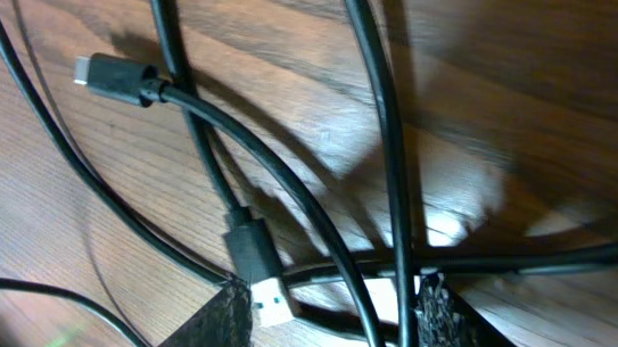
[INFO] estimated depth of the spot at [139, 178]: 14 centimeters
[INFO] the spot at [321, 219] distance to camera: 10 centimeters
[INFO] farthest of the spot at [221, 178] and the spot at [571, 221]: the spot at [221, 178]
[INFO] measured depth of the spot at [10, 267]: 28 centimeters
[INFO] viewer distance to the spot at [31, 42]: 14 centimeters
[INFO] distance from the spot at [571, 221] to the spot at [221, 178]: 9 centimeters
[INFO] camera-to-spot at [71, 90] distance: 14 centimeters
